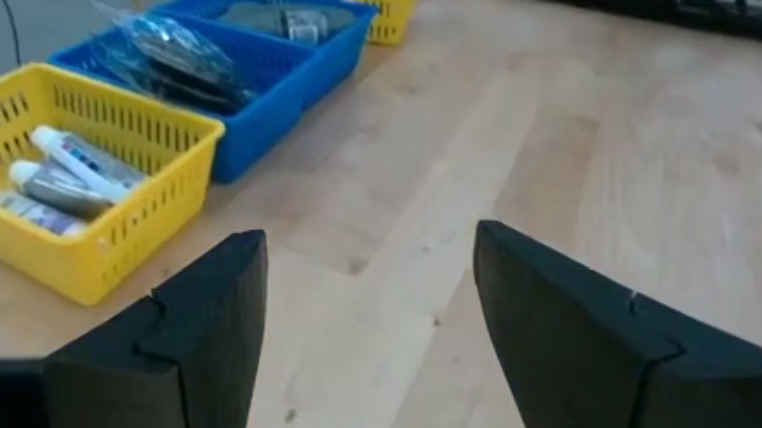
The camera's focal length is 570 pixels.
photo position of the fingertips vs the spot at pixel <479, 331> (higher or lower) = Higher.
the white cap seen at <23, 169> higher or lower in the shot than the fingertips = Higher.
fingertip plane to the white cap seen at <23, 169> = 209 mm.
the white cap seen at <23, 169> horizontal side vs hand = Left.
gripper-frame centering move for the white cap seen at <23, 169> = 184 mm to the left / 73 mm down.
